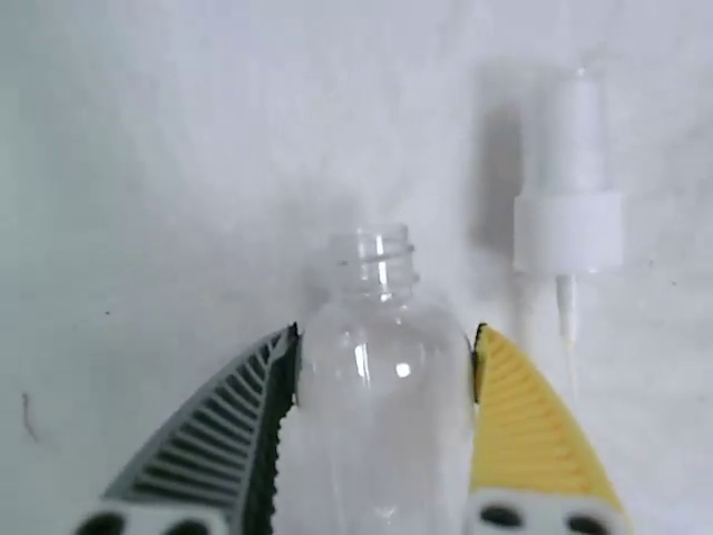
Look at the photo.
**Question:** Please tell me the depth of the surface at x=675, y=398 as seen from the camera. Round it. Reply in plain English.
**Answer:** It's about 13 cm away.

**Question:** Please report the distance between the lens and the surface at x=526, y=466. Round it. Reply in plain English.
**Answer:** It's 8 cm away.

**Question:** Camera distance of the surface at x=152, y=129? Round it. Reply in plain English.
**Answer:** It's roughly 13 cm from the lens.

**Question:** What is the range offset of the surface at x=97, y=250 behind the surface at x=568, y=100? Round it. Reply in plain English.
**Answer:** That's about 2 cm.

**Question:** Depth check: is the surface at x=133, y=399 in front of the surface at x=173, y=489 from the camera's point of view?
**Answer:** nope

